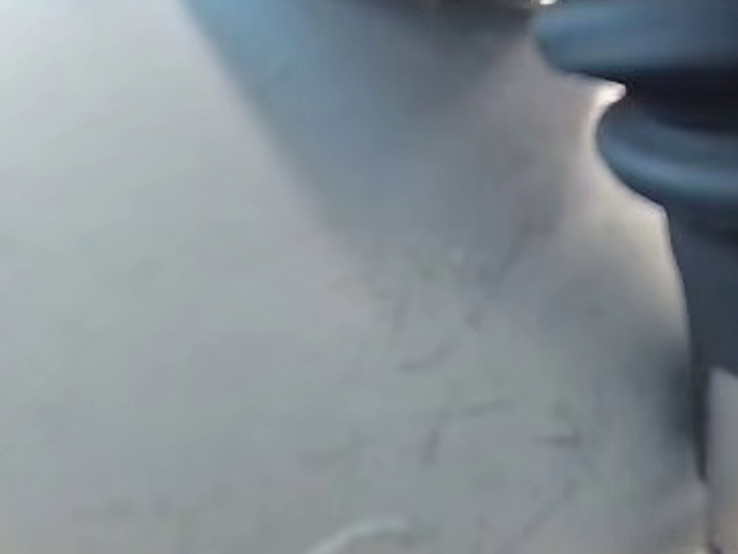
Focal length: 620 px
In this picture, how far from the camera is the pale cup at (213, 364)?

3.1 inches

Any idea how far the pale cup at (213, 364) is from the surface at (37, 64)?

1.7 inches

Camera-to-surface at (411, 150) range?

3.2 inches

quick q: the surface at (589, 508) under 5 inches from the cam? Reply YES or NO.

YES

